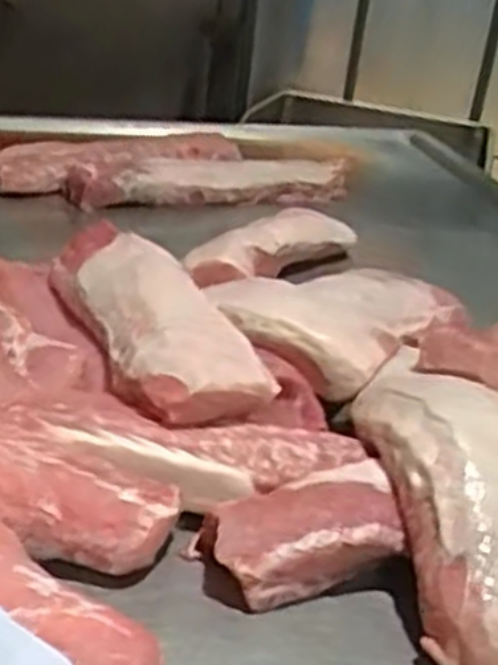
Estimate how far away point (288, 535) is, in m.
0.747
